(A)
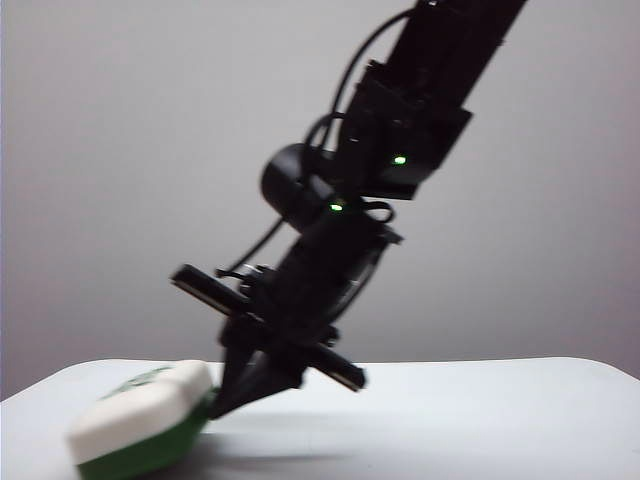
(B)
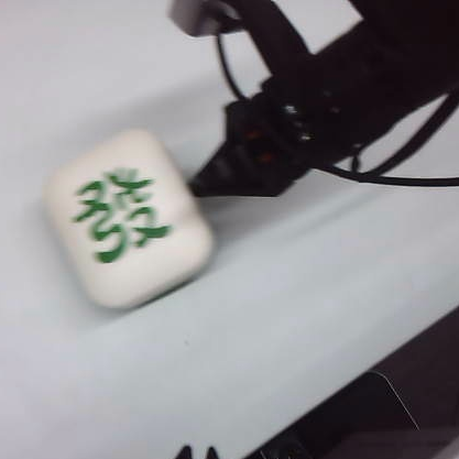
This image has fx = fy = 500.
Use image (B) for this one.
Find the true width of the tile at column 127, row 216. 8.6 centimetres
